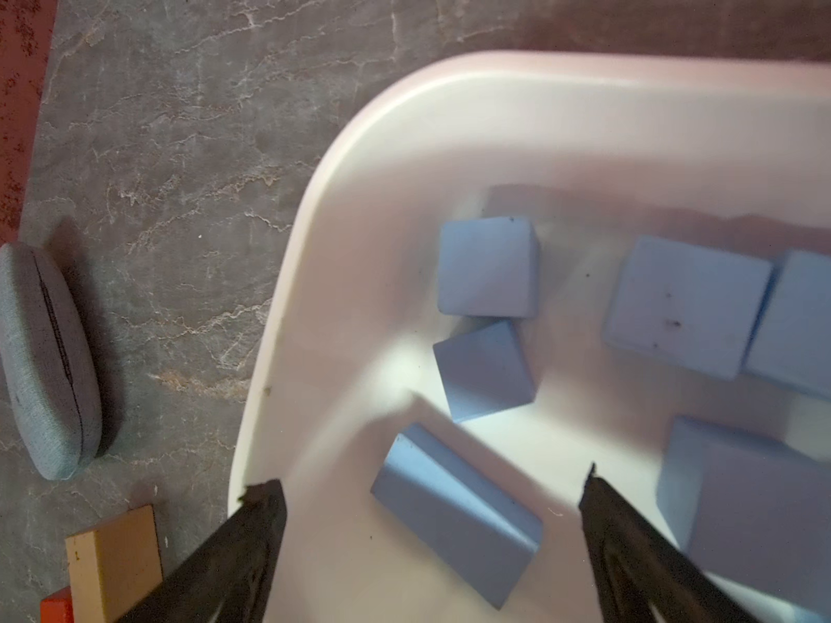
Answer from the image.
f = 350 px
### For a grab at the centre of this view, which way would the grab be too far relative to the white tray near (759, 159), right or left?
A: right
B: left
B

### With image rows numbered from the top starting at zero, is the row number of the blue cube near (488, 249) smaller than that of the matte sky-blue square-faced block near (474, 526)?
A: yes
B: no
A

